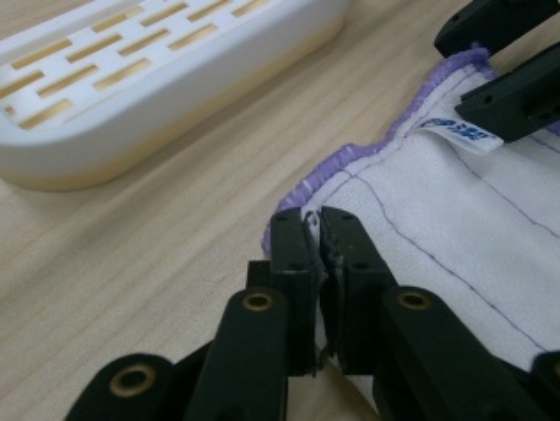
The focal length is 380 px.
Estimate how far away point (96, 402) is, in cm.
5.1
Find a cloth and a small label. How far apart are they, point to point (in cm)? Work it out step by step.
Cloth: at (513, 229), depth: about 10.7 cm
Small label: at (463, 135), depth: about 11.3 cm
Difference across the image: about 3.0 cm
Depth difference = 11.3 - 10.7 = 0.6 cm
Straight-line distance = sqrt(difference across the image^2 + depth difference^2) = sqrt(3.0^2 + 0.6^2) = 3.1 cm
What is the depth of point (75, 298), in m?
0.110
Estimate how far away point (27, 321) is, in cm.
10.6
